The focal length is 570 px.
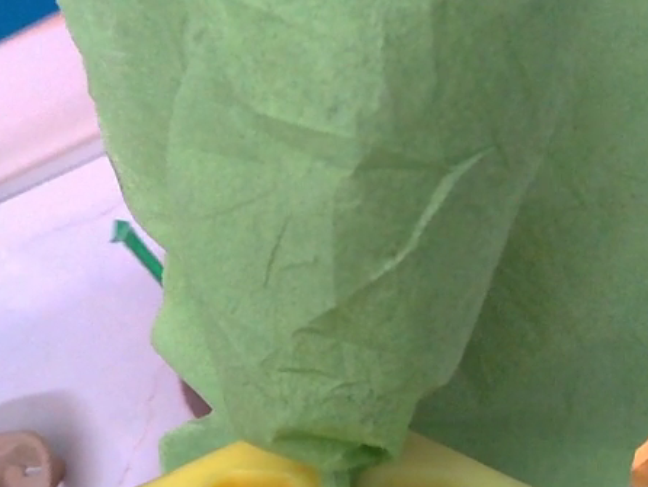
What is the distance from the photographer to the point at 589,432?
4.42 inches

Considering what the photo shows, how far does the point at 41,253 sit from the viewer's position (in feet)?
1.85

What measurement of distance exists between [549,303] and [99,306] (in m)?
0.49

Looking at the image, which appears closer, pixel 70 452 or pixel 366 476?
pixel 366 476

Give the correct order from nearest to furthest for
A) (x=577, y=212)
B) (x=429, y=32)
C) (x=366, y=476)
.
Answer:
(x=429, y=32) < (x=366, y=476) < (x=577, y=212)

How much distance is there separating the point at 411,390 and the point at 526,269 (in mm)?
42

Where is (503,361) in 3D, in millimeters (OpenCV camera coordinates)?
(32, 21, 102)

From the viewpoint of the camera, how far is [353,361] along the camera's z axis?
63 millimetres

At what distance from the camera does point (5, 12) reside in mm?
461

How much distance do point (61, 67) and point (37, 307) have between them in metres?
0.23

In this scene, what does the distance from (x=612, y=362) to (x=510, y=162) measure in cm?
6.5

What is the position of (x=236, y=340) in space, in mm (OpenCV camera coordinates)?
(-10, 11, 66)

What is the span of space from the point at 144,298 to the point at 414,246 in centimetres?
48.4

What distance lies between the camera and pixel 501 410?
0.346ft

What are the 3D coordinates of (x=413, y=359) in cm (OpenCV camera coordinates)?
(1.0, 1.3, 6.4)

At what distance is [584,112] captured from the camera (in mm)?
90

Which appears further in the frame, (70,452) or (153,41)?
(70,452)

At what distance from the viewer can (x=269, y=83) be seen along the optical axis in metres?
0.06

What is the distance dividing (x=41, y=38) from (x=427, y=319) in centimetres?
53.3

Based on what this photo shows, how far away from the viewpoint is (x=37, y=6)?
46.5 centimetres

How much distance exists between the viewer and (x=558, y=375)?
0.10 meters

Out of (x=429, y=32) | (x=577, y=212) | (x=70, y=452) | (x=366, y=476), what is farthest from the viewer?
(x=70, y=452)

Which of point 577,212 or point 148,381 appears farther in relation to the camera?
point 148,381
